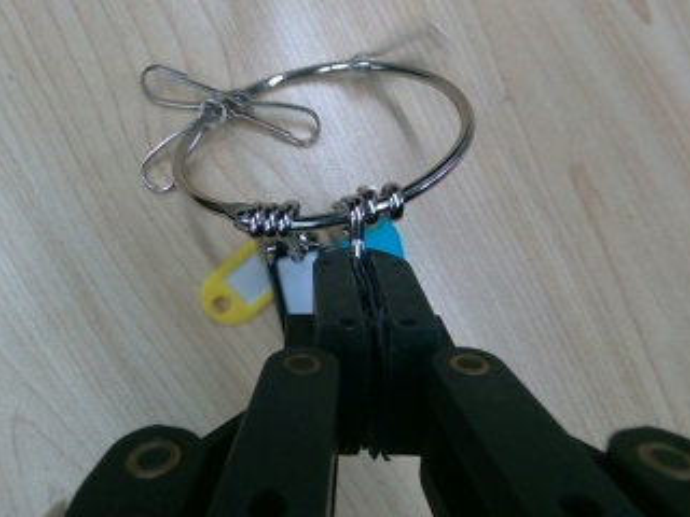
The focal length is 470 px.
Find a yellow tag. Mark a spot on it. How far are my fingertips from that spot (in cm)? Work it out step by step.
Where the fingertips would meet: at (353, 285), depth ≈ 11.2 cm
Yellow tag: at (238, 291), depth ≈ 16.7 cm
Forward = object depth - fingertip depth = 16.7 - 11.2 = 5.5 cm
Right of the fingertips ≈ -3.7 cm
Down from the fingertips ≈ 0.6 cm
Distance = √(forward² + right² + down²) = √(5.5² + (-3.7)² + 0.6²) = 6.7 cm
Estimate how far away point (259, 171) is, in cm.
16.9
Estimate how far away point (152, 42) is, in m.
0.167
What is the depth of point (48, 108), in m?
0.164
